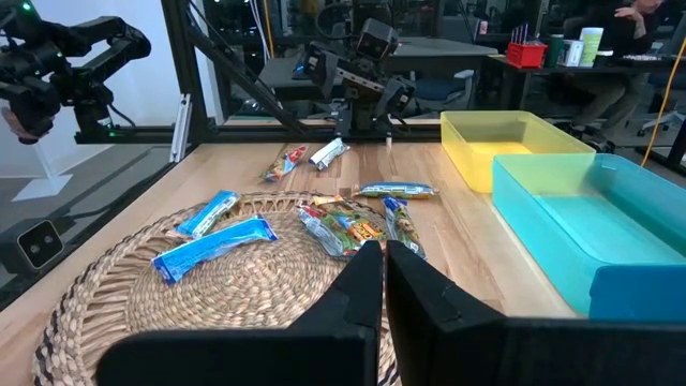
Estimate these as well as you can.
How far from the camera would you say the spot at pixel (497, 278) is, in centimeters? Reply in plain English.
Roughly 36.4 cm from the viewpoint.
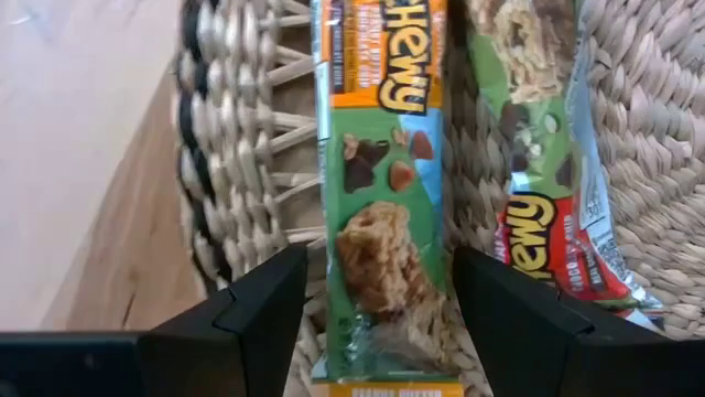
How far from the camera would you say the spot at pixel (260, 119) is, in centimeters? Reply in plain English.
Roughly 10.1 cm from the viewpoint.
